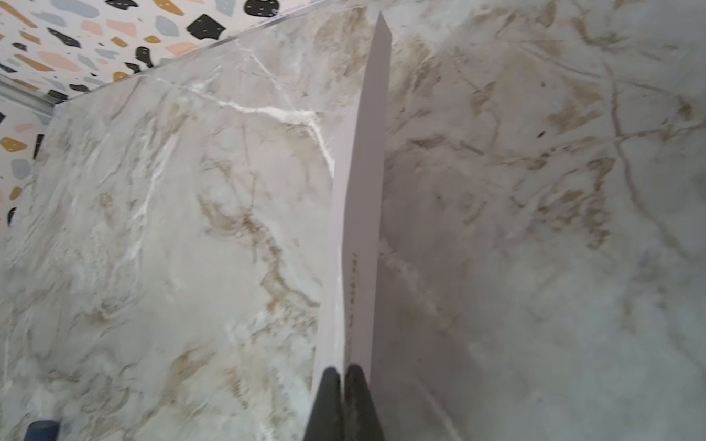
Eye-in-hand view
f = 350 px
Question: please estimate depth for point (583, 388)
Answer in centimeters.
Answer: 16.7 centimeters

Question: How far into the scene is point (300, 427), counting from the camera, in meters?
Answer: 0.236 meters

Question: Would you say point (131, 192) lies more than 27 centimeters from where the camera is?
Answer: yes

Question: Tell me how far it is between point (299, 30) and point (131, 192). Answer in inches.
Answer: 11.0 inches

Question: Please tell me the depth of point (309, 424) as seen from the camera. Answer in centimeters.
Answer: 7.7 centimeters

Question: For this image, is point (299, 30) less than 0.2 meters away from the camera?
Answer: no

